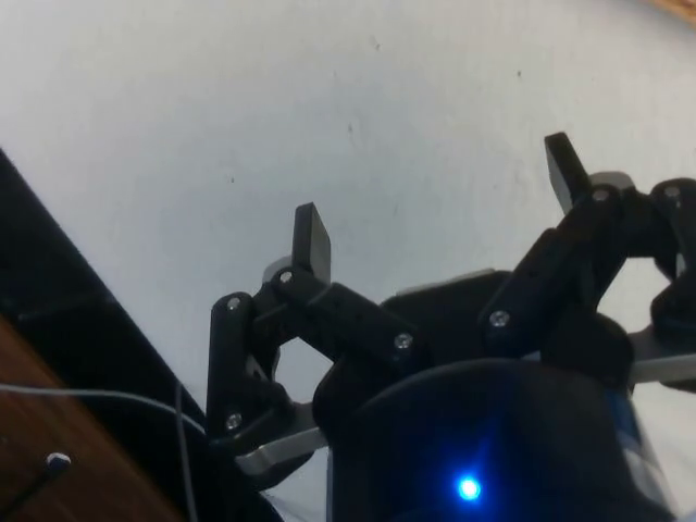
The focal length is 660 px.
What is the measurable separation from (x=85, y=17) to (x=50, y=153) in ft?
0.430

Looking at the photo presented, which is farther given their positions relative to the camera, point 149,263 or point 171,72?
point 149,263

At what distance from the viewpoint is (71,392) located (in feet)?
2.722

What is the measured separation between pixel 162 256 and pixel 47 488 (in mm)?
599

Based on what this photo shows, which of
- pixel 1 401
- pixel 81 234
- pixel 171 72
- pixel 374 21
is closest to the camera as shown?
pixel 374 21

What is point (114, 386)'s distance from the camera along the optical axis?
2.724 feet

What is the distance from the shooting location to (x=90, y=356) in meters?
0.789

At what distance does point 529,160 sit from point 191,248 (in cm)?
30.2

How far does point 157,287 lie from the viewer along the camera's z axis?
0.640 meters

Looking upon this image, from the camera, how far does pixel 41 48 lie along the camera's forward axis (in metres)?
0.481

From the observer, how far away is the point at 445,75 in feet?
1.492

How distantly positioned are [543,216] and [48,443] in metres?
0.744

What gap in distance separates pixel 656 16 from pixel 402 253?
257mm

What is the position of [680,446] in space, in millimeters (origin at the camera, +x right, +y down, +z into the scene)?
(348, 183, 704)

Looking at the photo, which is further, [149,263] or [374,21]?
[149,263]

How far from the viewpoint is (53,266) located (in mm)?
684

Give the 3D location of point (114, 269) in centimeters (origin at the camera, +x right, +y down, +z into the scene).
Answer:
(-22.3, -0.4, 63.0)

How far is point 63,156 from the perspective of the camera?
546 mm

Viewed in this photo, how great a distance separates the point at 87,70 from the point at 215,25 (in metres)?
0.109

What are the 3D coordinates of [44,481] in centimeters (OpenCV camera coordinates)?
(-43.9, 29.9, 95.8)

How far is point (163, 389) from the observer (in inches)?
32.21

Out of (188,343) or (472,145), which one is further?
(188,343)

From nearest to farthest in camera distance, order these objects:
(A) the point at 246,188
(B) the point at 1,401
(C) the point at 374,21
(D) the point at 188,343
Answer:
1. (C) the point at 374,21
2. (A) the point at 246,188
3. (D) the point at 188,343
4. (B) the point at 1,401
